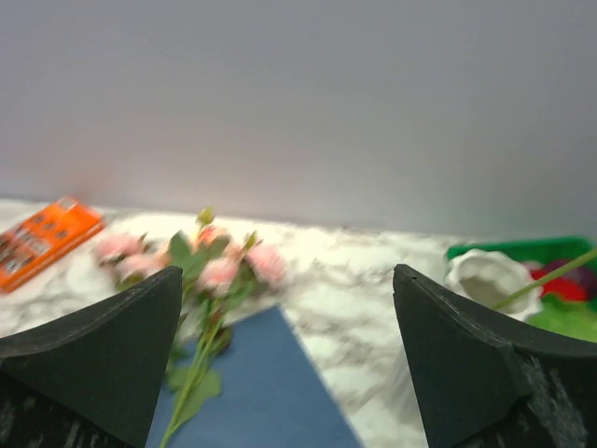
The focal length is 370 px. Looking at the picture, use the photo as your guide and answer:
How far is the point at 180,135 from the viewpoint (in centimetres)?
56.1

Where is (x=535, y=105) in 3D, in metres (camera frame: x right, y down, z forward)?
(0.315, -0.162, 0.486)

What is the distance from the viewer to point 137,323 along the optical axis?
0.107m

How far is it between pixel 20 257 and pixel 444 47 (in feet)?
2.215

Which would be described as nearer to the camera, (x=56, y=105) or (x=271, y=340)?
(x=271, y=340)

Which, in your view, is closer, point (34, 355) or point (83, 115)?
point (34, 355)

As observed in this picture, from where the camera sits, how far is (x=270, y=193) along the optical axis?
629 millimetres

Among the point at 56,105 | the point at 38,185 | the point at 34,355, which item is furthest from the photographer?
the point at 38,185

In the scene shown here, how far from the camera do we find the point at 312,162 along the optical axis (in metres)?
0.579

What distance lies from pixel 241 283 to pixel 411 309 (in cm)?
41.2

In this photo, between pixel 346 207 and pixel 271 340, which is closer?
pixel 271 340

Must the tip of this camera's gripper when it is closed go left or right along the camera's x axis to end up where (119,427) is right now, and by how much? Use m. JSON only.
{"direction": "left", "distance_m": 0.042}

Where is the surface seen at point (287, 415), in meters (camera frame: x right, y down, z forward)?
(-0.016, 0.227, 0.436)

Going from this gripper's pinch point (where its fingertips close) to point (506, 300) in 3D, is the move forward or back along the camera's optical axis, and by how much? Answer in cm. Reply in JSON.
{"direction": "forward", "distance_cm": 15.2}

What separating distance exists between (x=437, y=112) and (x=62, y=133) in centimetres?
57.2

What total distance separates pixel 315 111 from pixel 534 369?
19.44 inches

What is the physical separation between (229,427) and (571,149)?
60.0cm

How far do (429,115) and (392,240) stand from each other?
9.06 inches

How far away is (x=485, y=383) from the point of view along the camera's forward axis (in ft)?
0.244

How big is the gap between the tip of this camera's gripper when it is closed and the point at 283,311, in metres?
0.404

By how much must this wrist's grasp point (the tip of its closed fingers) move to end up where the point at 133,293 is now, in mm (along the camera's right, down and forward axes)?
(-45, 1, -38)

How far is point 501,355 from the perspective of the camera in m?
0.068

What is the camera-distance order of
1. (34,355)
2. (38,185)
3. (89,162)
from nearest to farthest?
1. (34,355)
2. (89,162)
3. (38,185)

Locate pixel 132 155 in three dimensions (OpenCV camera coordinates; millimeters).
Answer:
(-274, -115, 593)

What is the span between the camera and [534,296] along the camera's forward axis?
0.287m

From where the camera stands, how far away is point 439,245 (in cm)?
64.6

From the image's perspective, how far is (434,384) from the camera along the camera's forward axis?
0.103m
